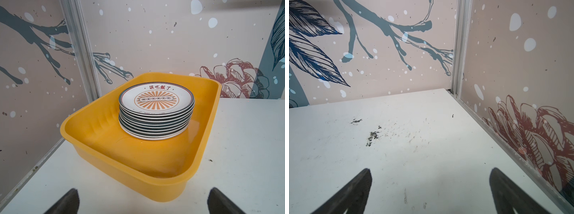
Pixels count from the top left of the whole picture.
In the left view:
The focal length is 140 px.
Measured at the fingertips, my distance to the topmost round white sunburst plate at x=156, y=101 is 25.8 cm.
